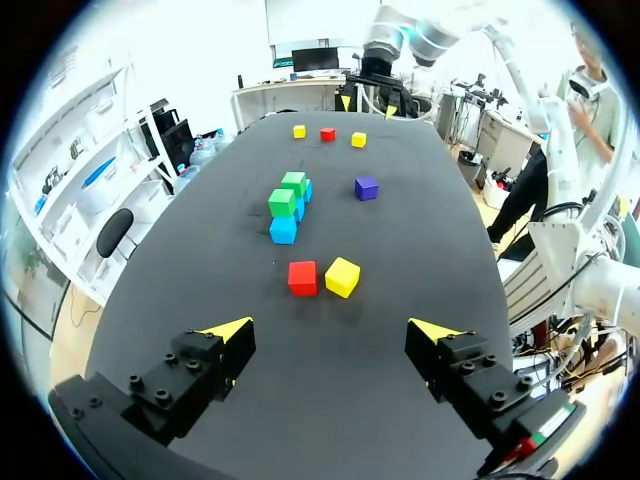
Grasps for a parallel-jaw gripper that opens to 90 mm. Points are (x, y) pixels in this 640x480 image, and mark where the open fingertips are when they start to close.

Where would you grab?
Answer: [[266, 207], [314, 198]]

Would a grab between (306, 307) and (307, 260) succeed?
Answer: Yes

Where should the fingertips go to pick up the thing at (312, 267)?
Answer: [[294, 310], [312, 257]]

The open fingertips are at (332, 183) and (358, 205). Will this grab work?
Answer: No

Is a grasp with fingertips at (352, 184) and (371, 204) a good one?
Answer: Yes

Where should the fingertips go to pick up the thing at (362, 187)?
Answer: [[351, 195], [379, 189]]

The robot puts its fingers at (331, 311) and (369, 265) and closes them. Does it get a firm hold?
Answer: Yes

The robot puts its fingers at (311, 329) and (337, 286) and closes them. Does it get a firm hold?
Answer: No

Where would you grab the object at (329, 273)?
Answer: [[337, 310], [360, 262]]

